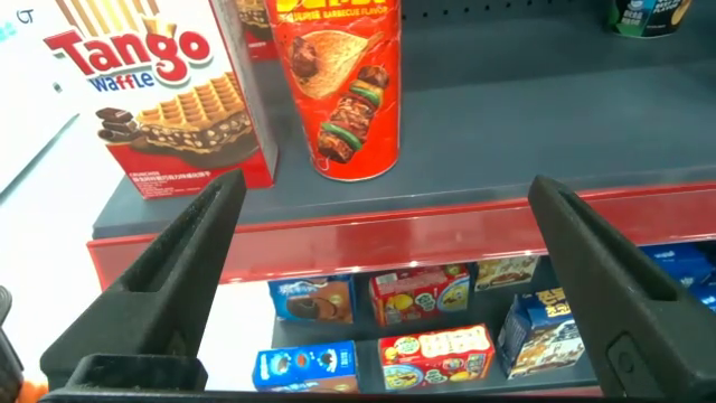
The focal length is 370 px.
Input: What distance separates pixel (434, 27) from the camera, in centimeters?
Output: 41.4
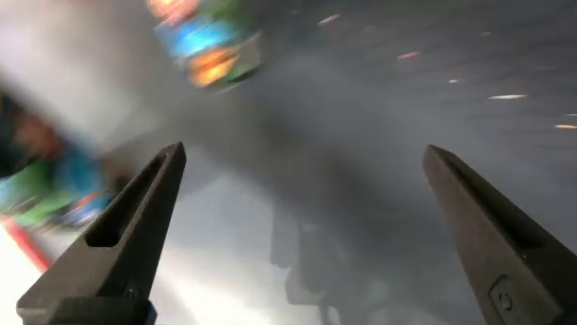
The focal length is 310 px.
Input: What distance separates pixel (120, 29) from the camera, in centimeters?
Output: 35.8
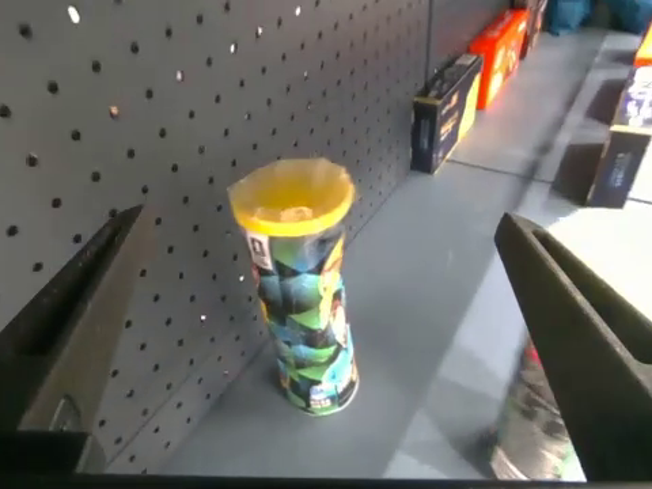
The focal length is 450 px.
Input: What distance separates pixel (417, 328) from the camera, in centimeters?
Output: 43.2
